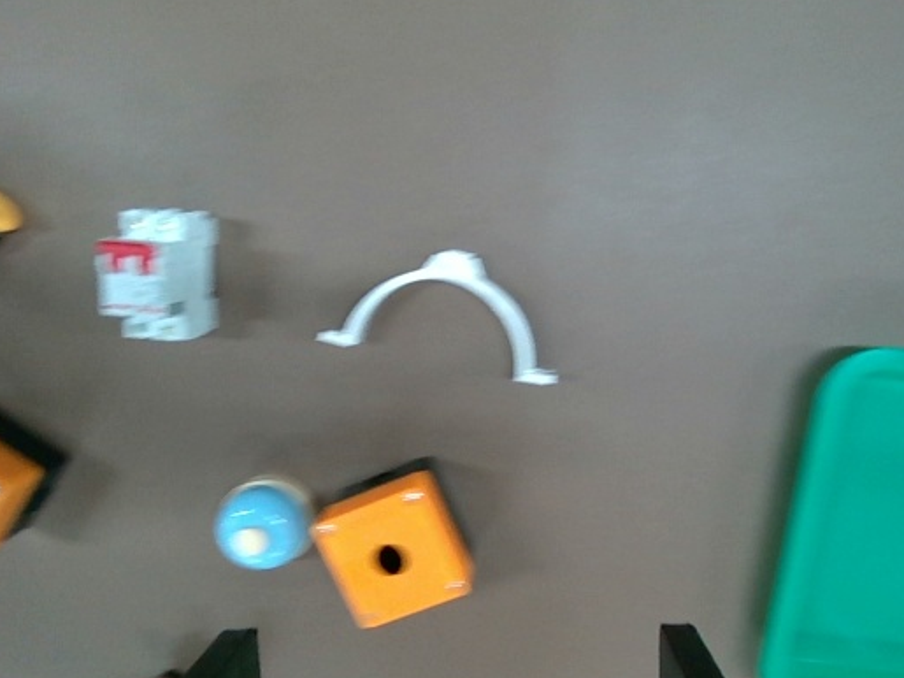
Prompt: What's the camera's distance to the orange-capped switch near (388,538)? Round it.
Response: 42 cm

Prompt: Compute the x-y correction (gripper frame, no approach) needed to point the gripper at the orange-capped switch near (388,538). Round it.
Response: left 6 cm; down 6 cm

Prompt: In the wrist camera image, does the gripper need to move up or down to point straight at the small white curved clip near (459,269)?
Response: up

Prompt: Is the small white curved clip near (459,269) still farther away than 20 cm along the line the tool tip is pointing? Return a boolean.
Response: true

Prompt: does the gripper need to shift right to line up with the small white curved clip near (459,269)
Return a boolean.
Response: false

